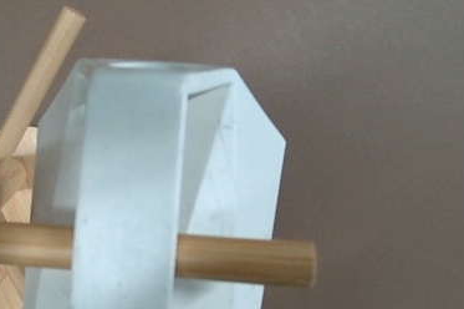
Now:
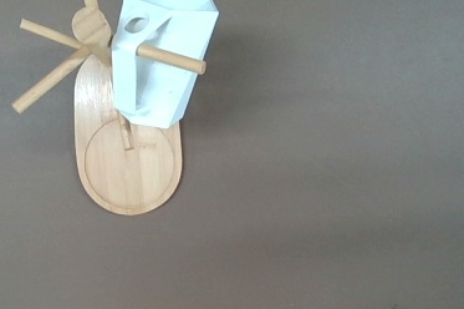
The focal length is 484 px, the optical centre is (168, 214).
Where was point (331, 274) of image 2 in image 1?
out of view
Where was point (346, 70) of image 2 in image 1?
[354, 80]
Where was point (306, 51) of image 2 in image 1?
[292, 67]
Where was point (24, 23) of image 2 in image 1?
out of view
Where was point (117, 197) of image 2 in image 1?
out of view
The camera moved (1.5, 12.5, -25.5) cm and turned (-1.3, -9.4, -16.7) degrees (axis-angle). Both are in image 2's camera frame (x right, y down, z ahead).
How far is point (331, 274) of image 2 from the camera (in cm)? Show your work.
In image 1: out of view, so can't triangulate
Depth by eye ≈ 67.2 cm
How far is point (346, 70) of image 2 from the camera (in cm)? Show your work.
In image 1: (354, 80)
Lens distortion: small
Without the rotation = (354, 80) rotated by (1.3, 9.4, 16.7) degrees = (489, 133)
Parallax in x = 489 - 346 = 143 px
Pixels from centre = 489 - 168 = 321 px
Depth = (focal length · move right - pixels from centre · move ahead) / parallax = (484 · 1.5 - 321 · (-25.5)) / 143 = (726 - (-8185.5)) / 143 = 8911.5 / 143 = 62.3 cm
